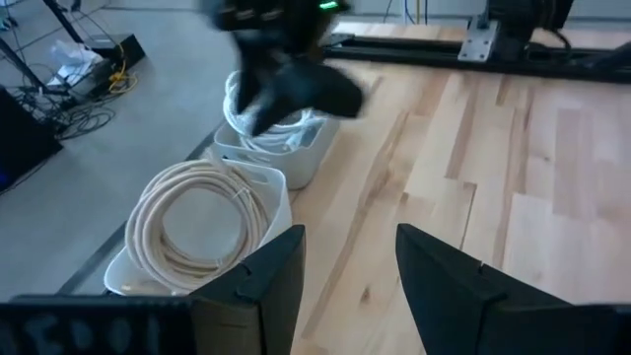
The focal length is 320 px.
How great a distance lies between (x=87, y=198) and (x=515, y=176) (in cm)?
214.1

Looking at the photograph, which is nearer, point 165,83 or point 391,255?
point 391,255

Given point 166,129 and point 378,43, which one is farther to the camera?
point 166,129

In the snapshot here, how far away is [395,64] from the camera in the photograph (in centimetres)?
64.4

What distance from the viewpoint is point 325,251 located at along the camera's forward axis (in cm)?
40.0

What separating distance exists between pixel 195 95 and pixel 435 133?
2290mm

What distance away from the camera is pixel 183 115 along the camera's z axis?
2.25m

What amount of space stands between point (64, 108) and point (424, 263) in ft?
10.70

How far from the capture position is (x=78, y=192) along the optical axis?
1.88 meters

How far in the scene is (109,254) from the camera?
1.54 metres

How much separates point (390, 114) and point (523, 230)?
272 mm

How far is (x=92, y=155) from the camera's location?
2.11 meters

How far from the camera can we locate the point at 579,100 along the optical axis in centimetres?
49.3

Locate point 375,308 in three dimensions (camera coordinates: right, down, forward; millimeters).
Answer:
(61, 138, 345)

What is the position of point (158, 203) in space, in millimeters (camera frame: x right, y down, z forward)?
(-166, 24, 329)

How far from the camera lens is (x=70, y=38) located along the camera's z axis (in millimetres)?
3078

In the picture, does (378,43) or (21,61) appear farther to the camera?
(21,61)

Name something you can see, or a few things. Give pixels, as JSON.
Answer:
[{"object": "white coils", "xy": [274, 130]}]
